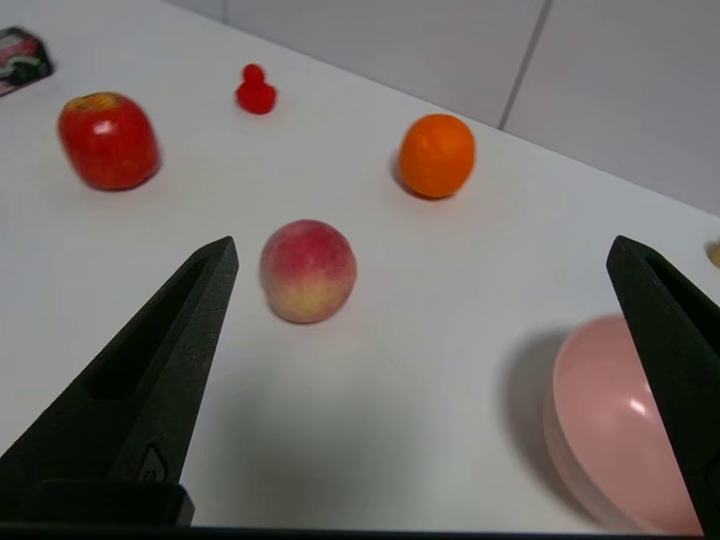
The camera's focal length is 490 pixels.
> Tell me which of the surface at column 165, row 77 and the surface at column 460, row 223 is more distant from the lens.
the surface at column 165, row 77
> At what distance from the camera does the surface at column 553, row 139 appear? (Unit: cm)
56.1 cm
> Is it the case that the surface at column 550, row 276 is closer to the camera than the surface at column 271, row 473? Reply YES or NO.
NO
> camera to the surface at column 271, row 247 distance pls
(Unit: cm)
34.9 cm
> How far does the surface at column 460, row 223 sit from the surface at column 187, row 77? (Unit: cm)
37.3 cm
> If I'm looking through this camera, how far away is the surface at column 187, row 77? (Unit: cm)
58.9 cm
